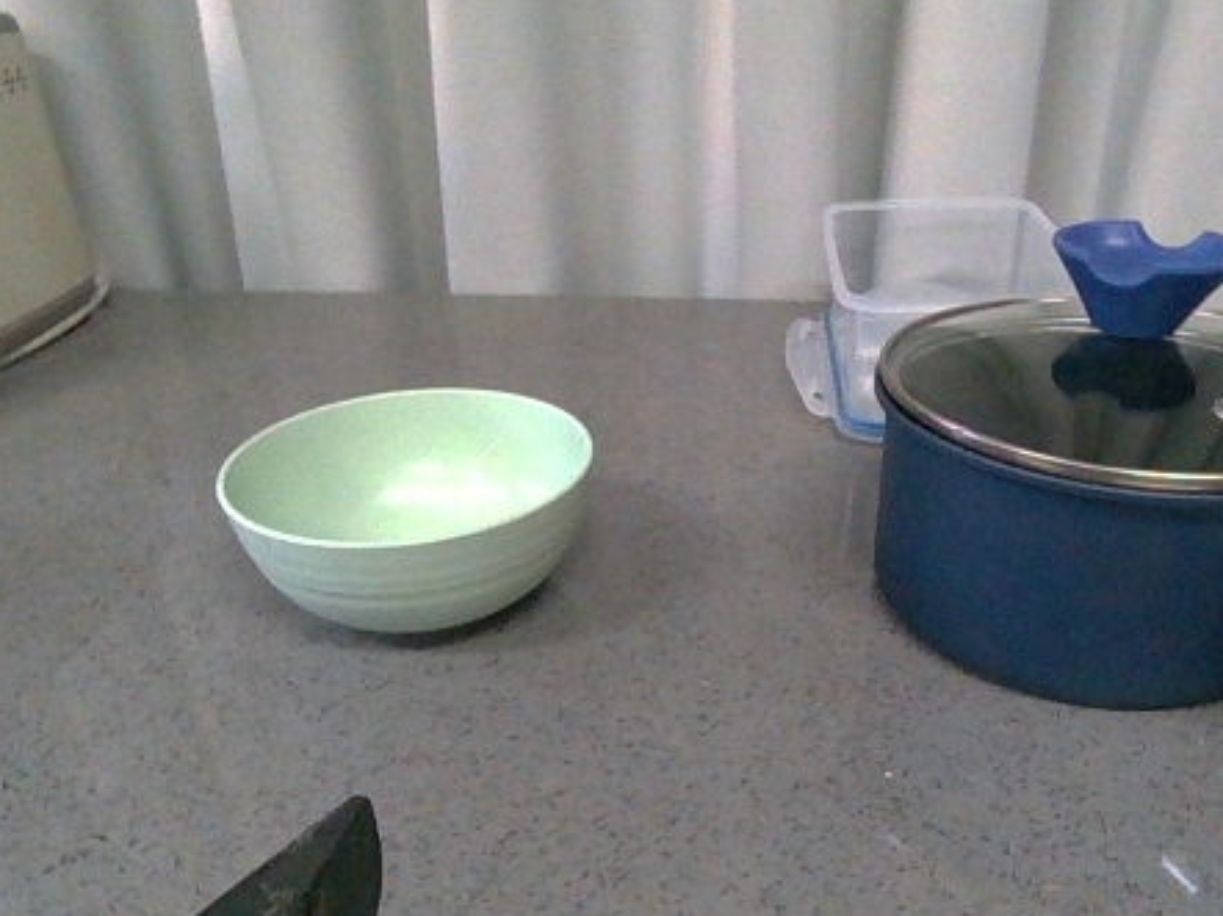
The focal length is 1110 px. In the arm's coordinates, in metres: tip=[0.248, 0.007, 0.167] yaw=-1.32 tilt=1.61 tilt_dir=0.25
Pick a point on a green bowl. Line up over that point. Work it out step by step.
Green bowl: at (405, 505)
Going straight down, the gripper lands: below the picture
Gap right in the picture ≈ -0.145 m
Gap up in the picture ≈ 0.346 m
Picture right, in the arm's axes = (cos(yaw), sin(yaw)) = (cos(-1.32), sin(-1.32)) = (0.248, -0.969)
Picture up, in the arm's axes = (-sin(yaw), cos(yaw)) = (0.969, 0.248)
Move = gap right * picture right + gap up * picture up = -0.145 * (0.248, -0.969) + 0.346 * (0.969, 0.248) = (0.299, 0.226) m
New position = tip + move = (0.248, 0.007) + (0.299, 0.226) = (0.547, 0.233) m
Length of the move = sqrt(0.299^2 + 0.226^2) = 0.375 m
Already lined up (within 0.02 m)? 0.375 >= 0.02, so no
